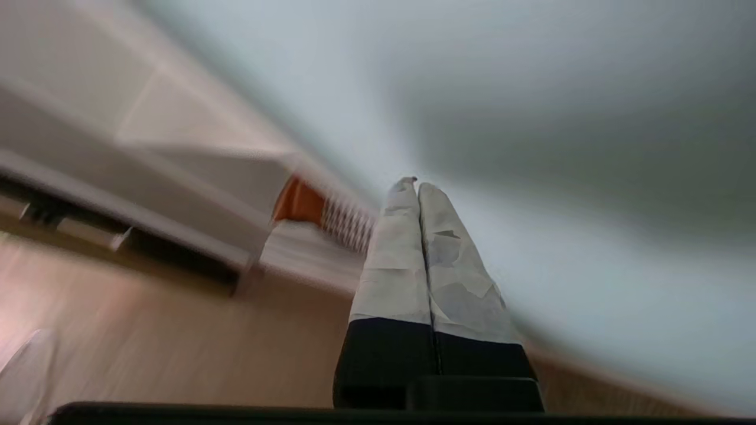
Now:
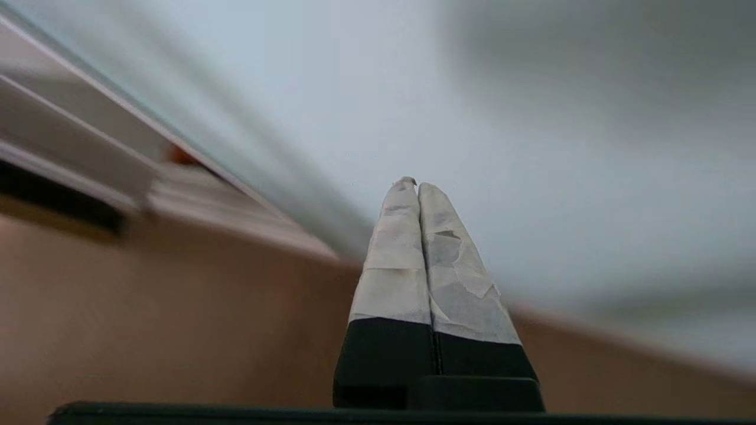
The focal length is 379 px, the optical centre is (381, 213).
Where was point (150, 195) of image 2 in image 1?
[261, 252]
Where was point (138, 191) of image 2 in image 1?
[251, 249]
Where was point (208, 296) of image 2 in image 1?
[315, 360]
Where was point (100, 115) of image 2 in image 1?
[217, 179]
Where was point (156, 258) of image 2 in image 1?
[266, 316]
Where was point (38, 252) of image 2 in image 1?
[170, 305]
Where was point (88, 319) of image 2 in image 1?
[206, 376]
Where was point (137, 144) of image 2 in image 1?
[250, 204]
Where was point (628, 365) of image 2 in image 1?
out of view
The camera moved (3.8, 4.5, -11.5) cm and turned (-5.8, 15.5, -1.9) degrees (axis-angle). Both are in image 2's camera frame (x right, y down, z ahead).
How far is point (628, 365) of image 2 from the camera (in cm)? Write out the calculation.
Same point in image 1: out of view, so can't triangulate
Depth by eye ≈ 75.7 cm
